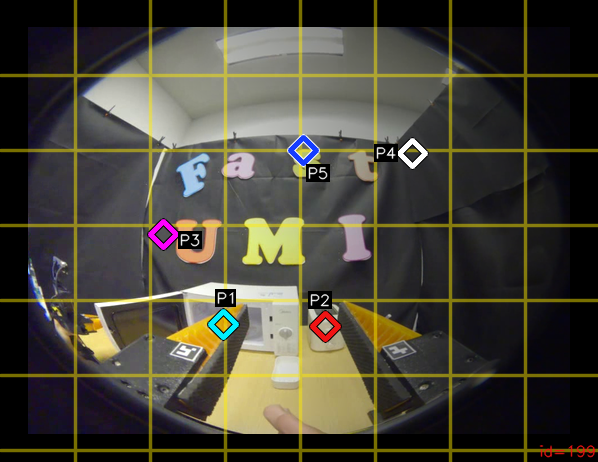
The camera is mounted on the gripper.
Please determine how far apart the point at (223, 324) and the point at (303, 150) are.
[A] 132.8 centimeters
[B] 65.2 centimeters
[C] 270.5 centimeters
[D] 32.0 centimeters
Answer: A
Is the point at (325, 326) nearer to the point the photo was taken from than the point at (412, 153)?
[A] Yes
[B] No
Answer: A
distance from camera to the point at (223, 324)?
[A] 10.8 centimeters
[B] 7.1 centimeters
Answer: A
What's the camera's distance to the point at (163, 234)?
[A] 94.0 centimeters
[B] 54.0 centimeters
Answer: A
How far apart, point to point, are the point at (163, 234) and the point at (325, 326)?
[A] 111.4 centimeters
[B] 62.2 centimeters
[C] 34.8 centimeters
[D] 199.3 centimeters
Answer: A
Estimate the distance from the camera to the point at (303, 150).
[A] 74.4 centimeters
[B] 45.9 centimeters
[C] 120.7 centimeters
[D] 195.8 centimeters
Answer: C
